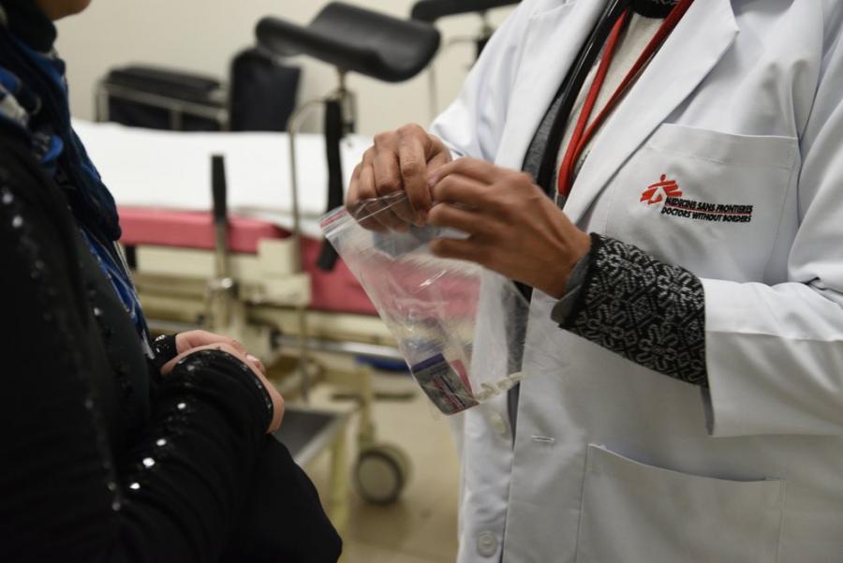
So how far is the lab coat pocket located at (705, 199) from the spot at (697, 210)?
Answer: 1.1 centimetres
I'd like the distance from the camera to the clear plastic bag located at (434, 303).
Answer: 102.1 centimetres
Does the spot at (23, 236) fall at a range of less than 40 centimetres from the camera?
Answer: no
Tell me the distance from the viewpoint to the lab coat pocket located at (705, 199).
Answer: 94.8 centimetres
